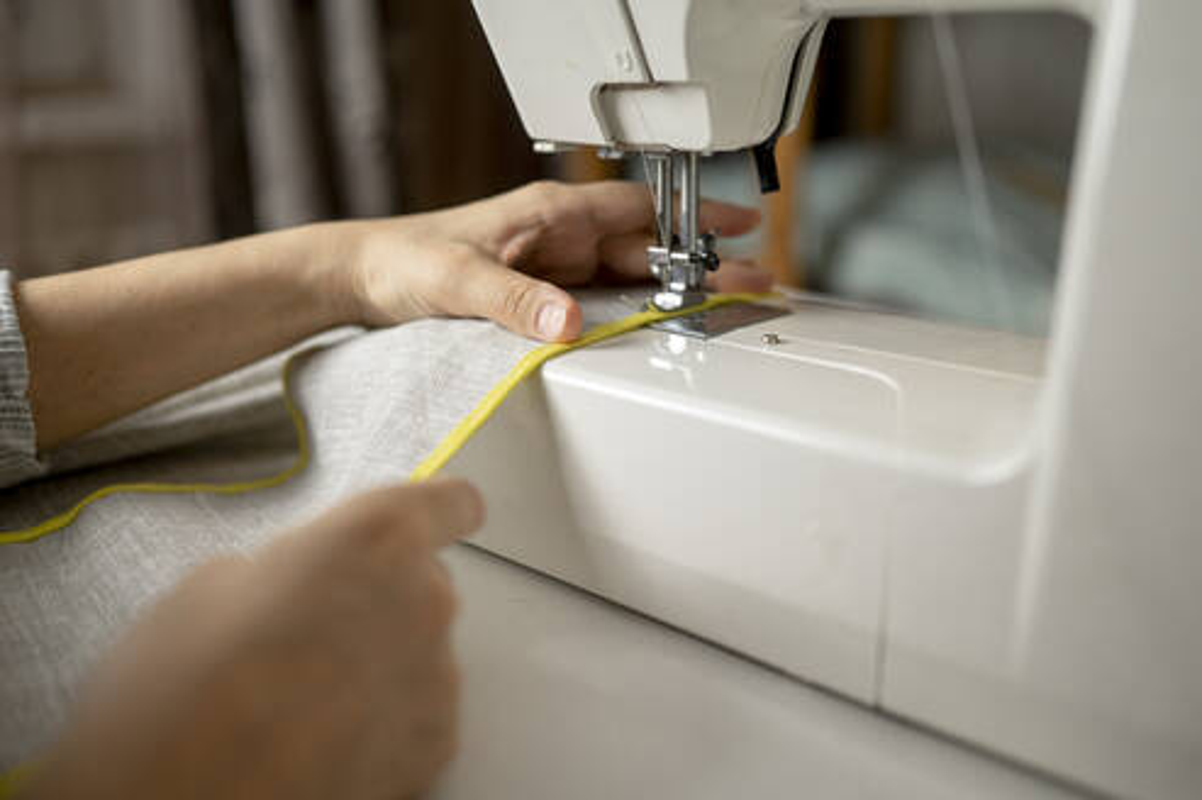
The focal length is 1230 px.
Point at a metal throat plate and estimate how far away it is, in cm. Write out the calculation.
Pixel: (720, 320)
Edge pixels: (654, 328), (786, 310)
Size in pixels = √((786 − 654)² + (328 − 310)²) = 133 px
Real size ≈ 6.0 cm
Depth = focal length × real size / size in pixels = 1230 × 6.0 / 133 = 55.5 cm
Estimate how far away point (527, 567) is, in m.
0.52
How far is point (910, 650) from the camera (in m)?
0.42
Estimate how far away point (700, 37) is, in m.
0.49
